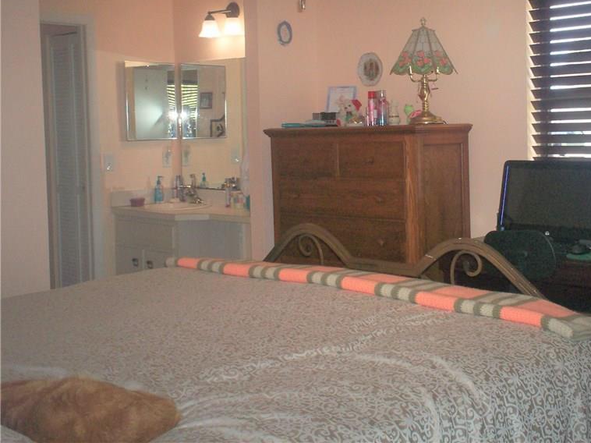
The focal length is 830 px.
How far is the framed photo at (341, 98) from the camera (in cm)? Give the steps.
Edge pixels: (326, 97), (357, 97)
Real size ≈ 18.1 cm
Size in the image = 357 - 326 = 31 px
Depth = focal length * real size / size in the image = 830 * 18.1 / 31 = 484.6 cm
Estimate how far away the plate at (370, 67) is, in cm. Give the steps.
Edge pixels: (369, 52), (369, 87)
Real size ≈ 20.7 cm
Size in the image = 87 - 52 = 35 px
Depth = focal length * real size / size in the image = 830 * 20.7 / 35 = 490.9 cm
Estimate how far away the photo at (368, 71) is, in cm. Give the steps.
Edge pixels: (370, 52), (370, 87)
Real size ≈ 20.6 cm
Size in the image = 87 - 52 = 35 px
Depth = focal length * real size / size in the image = 830 * 20.6 / 35 = 488.5 cm
